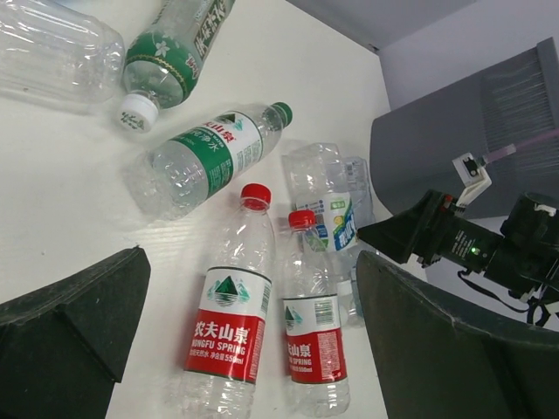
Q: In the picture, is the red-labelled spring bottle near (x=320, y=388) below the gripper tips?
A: yes
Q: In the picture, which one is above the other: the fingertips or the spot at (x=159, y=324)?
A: the fingertips
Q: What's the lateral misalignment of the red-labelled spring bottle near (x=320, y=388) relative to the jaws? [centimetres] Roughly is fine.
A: 7 to the right
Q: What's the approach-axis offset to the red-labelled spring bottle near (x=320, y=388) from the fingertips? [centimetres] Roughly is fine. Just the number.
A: 3
